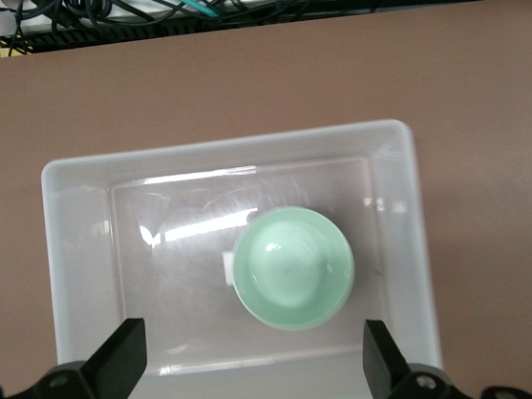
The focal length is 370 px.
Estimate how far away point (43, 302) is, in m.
0.410
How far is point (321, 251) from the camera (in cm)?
41.0
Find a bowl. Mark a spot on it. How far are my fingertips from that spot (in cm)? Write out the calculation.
Where the fingertips would meet: pixel (254, 342), depth ≈ 16.4 cm
Bowl: pixel (292, 261), depth ≈ 41.1 cm
Ahead = object depth − fingertip depth = 41.1 − 16.4 = 24.7 cm
Right of the fingertips ≈ 2.7 cm
Down from the fingertips ≈ 0.2 cm
Total distance = √(ahead² + right² + down²) = √(24.7² + 2.7² + 0.2²) = 24.8 cm
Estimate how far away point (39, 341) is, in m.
0.408
